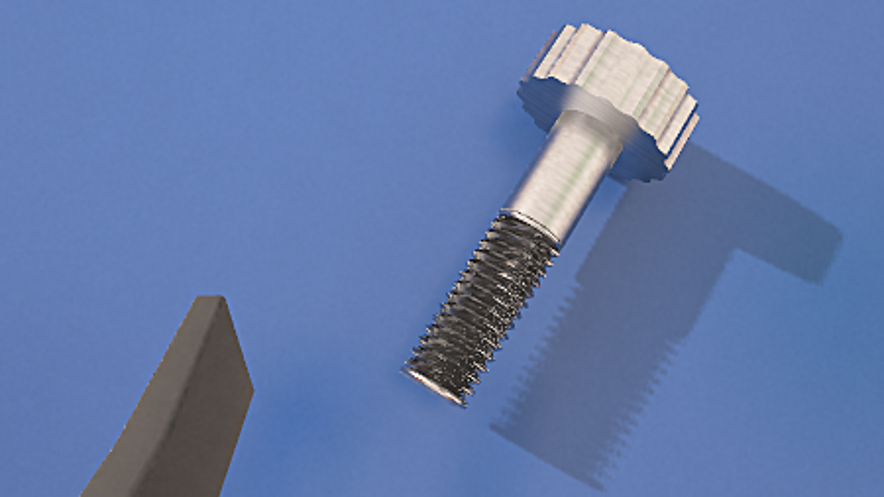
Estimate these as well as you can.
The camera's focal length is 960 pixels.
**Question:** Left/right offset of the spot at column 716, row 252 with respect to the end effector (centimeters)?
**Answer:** Close to 4.5 cm to the right.

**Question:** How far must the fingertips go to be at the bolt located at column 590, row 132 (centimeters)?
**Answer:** 12.3 cm, roughly.

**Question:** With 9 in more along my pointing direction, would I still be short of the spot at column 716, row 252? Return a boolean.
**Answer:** False

